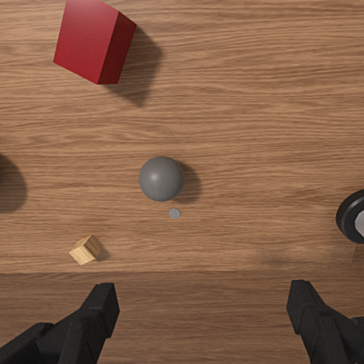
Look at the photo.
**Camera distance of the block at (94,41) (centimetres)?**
24.4 centimetres

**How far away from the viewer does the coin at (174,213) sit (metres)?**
0.379 metres

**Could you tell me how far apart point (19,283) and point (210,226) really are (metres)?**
1.584 metres

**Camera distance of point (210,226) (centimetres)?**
38.3 centimetres

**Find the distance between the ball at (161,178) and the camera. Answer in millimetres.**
294 millimetres

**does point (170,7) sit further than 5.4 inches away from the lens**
yep

